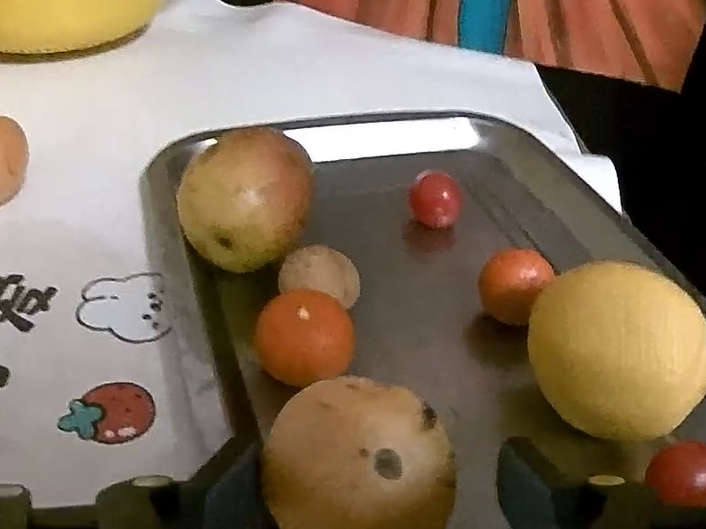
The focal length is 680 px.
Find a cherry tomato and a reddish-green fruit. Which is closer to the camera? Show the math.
Cherry tomato: at (434, 198), depth ≈ 29.4 cm
Reddish-green fruit: at (243, 198), depth ≈ 23.7 cm
Comparison: 23.7 < 29.4
Closer to the camera: reddish-green fruit
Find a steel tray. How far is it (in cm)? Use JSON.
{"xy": [555, 166], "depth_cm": 33.8}
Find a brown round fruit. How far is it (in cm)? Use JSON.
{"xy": [359, 475], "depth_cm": 13.6}
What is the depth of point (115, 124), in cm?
35.8
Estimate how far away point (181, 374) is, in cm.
21.8
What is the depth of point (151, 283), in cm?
25.3
